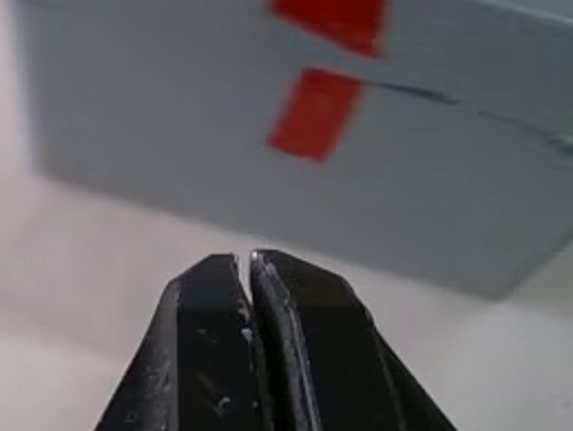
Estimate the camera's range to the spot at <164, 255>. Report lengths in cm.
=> Around 13.3 centimetres.
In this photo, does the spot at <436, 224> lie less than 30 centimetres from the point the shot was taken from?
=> yes
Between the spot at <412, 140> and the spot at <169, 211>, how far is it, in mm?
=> Estimated: 43 millimetres.
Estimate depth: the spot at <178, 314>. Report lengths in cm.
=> Roughly 8.0 centimetres.
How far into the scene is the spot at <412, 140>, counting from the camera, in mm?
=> It's roughly 110 millimetres from the lens.
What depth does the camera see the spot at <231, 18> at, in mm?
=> The depth is 96 millimetres.
